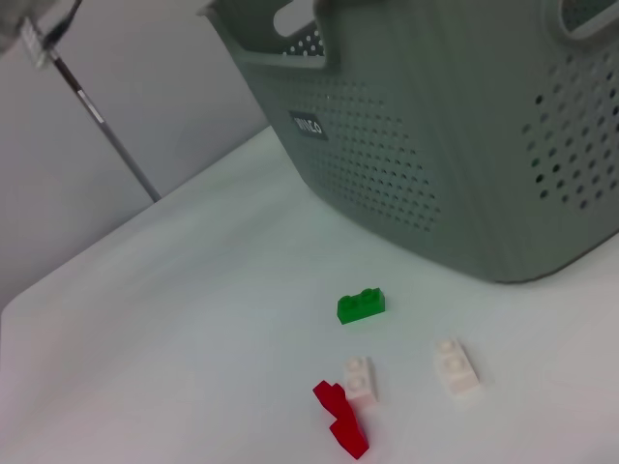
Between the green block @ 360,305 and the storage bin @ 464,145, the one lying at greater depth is the green block.
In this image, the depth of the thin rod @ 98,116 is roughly 76 cm.
